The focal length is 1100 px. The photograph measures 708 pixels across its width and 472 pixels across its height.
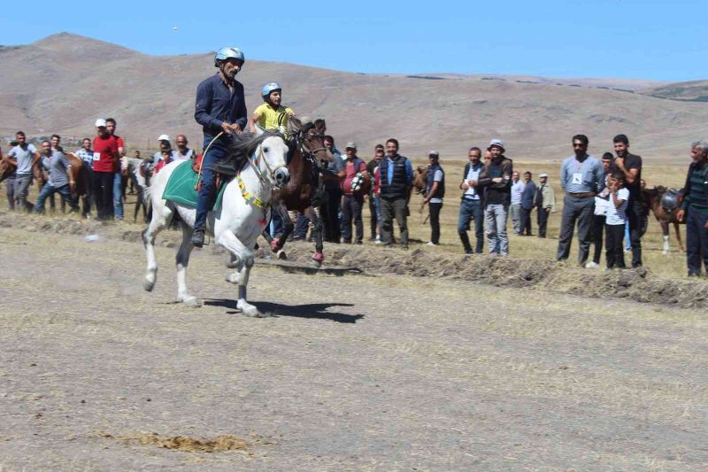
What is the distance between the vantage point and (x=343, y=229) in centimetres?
2266

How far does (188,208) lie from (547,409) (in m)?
5.42

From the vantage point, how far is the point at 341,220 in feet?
75.6

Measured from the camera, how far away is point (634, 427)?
8031mm

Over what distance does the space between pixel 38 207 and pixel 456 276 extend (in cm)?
1297

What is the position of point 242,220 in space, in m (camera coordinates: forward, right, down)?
(11.52, -1.17, -0.17)

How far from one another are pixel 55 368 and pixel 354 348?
285 centimetres

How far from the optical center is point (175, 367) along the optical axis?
9008mm

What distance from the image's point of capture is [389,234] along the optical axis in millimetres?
21734

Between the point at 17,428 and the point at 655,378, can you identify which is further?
the point at 655,378

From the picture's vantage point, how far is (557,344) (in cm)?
1121

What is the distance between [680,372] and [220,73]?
18.7 feet

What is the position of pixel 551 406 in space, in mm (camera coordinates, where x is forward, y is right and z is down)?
(8516, 1527, 1312)

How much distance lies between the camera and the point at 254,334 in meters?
10.7

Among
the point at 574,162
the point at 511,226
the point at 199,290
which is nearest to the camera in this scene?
the point at 199,290

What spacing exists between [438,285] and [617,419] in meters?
7.43

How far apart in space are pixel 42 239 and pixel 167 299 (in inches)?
288

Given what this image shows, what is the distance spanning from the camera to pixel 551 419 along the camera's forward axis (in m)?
8.11

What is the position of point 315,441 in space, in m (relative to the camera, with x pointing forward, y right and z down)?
(7.22, -0.25, 1.34)

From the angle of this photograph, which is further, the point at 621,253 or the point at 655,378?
the point at 621,253

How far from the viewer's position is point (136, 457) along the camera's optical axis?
6641mm

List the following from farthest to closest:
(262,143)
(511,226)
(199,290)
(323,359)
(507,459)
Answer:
(511,226) → (199,290) → (262,143) → (323,359) → (507,459)

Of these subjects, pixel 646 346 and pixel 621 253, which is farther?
pixel 621 253
